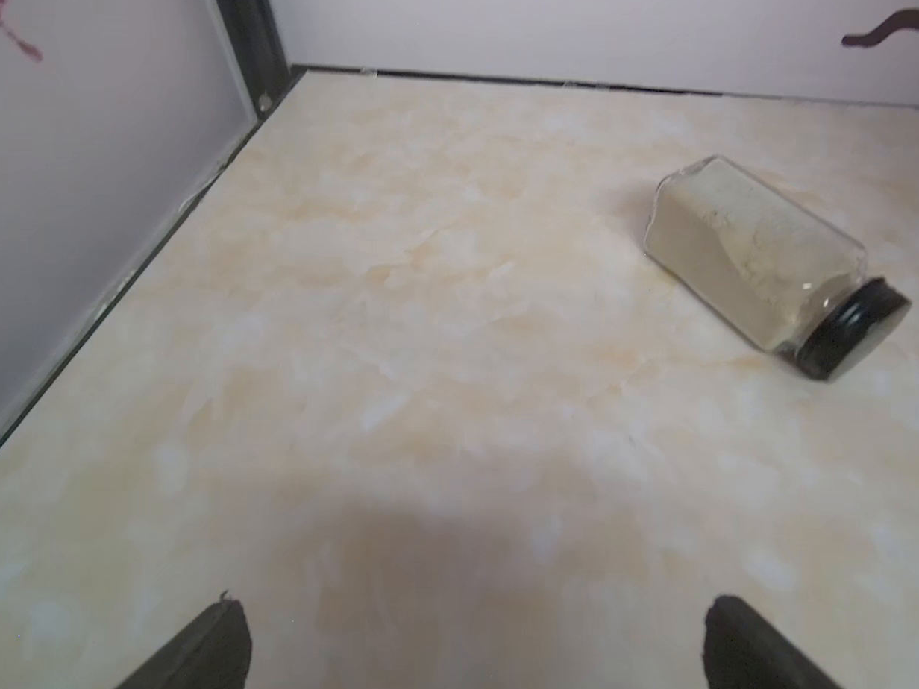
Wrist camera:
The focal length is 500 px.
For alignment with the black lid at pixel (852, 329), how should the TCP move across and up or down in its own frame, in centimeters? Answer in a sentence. Shift 15 centimeters to the right and 1 centimeter up.
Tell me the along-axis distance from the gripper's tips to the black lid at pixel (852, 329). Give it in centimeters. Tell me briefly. Around 11 centimeters to go.
